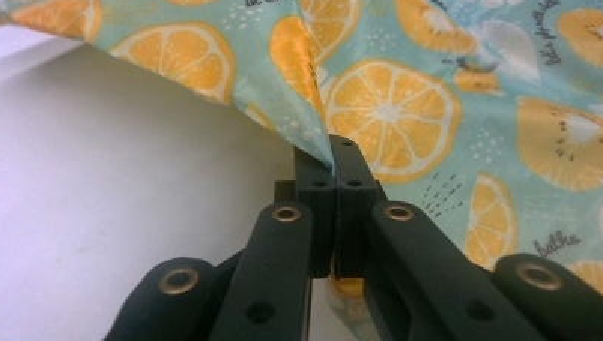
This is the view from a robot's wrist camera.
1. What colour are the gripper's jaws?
Black
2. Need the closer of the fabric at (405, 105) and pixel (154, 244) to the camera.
pixel (154, 244)
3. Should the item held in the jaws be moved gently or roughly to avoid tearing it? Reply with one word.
Gently
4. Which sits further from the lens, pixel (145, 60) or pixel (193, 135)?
pixel (193, 135)
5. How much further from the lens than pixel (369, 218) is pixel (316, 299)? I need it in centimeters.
3.5
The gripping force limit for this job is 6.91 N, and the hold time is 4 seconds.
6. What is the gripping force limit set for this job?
6.91 N
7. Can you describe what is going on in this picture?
A black gripper is pinching a light blue-green sheet of material printed with orange slices and other fruit, over a plain pale surface.
